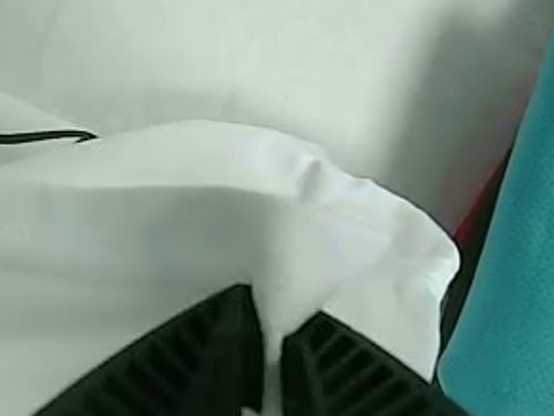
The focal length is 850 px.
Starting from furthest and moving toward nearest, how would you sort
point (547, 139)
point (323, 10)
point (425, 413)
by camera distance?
1. point (323, 10)
2. point (547, 139)
3. point (425, 413)

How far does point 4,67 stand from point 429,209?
0.123 metres

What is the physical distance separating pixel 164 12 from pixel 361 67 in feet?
0.188

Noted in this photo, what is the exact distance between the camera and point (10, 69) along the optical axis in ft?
0.762

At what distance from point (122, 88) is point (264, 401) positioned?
12.4 centimetres

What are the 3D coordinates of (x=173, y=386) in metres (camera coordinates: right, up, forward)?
(-0.013, -0.023, 0.112)

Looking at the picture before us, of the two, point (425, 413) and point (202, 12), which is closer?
point (425, 413)

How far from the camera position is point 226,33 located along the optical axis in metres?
0.239

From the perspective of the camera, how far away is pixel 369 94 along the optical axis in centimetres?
24.3

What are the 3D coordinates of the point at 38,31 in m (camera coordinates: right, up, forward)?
(-0.064, 0.048, 0.233)

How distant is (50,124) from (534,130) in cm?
12.3

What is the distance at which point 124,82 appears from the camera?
23.5 cm

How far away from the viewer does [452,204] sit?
0.245m

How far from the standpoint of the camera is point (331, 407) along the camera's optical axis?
107 mm

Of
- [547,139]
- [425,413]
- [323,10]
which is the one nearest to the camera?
[425,413]

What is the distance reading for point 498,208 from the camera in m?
0.205

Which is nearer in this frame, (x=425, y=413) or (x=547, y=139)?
(x=425, y=413)

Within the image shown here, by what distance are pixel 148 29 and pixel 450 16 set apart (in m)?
0.087

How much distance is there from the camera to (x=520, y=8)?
0.250 meters

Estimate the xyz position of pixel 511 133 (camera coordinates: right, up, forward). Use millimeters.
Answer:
(69, 22, 247)

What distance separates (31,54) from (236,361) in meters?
0.138

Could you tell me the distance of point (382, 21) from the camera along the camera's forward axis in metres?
0.245
